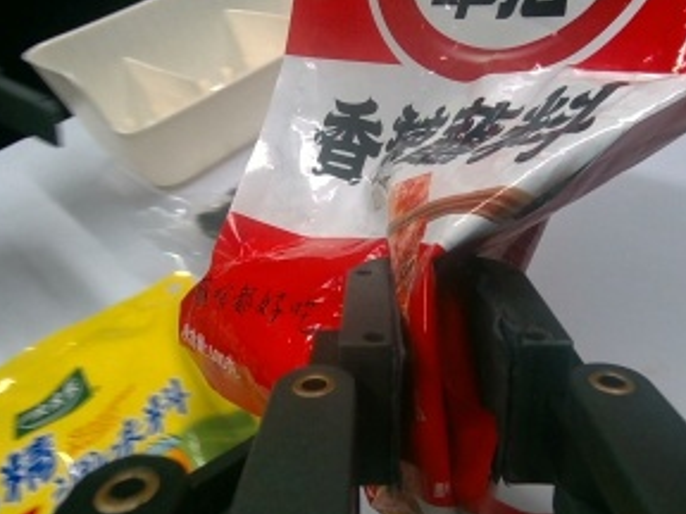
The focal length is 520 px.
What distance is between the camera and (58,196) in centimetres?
41.8

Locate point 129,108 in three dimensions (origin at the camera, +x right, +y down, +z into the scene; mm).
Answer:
(-176, -124, 450)

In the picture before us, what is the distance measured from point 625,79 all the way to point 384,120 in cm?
7.3

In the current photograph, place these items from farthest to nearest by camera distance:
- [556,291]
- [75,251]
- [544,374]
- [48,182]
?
[48,182], [75,251], [556,291], [544,374]

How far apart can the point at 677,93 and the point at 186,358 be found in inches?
7.85

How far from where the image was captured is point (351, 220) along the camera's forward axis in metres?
0.16

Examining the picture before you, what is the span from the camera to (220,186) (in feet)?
1.20

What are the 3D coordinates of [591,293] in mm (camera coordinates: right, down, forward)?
(107, 16, 214)

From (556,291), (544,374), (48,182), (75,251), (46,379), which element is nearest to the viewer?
(544,374)

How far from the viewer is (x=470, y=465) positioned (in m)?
0.08

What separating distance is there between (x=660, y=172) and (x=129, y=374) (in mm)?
276

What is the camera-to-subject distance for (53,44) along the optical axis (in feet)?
1.34

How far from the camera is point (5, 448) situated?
8.56 inches

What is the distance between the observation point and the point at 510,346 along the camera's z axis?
0.233 ft

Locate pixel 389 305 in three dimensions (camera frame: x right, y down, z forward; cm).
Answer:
(0.8, 0.8, 8.4)

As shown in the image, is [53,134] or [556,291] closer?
[556,291]

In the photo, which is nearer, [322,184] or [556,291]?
[322,184]

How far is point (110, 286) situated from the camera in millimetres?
312

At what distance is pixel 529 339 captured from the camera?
0.07 metres

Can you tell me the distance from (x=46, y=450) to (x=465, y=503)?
19.4 centimetres

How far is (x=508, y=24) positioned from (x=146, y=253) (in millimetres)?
273

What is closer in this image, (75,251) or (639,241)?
(639,241)

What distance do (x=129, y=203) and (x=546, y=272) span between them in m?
0.29
